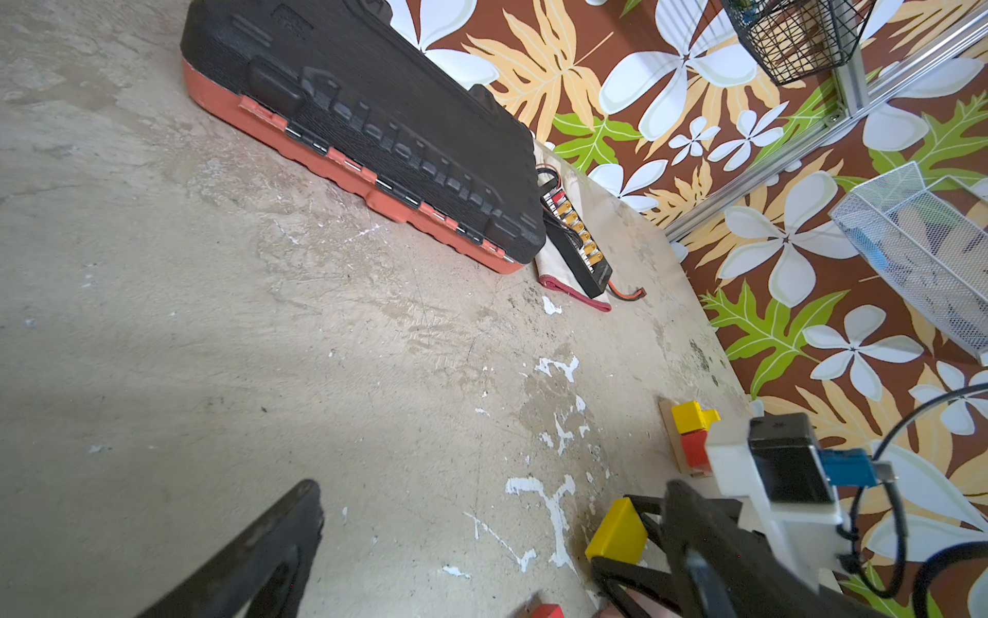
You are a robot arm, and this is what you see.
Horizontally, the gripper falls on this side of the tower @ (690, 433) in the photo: left
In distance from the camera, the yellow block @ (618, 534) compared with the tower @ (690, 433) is closer.
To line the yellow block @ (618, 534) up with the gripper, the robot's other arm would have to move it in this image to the left.
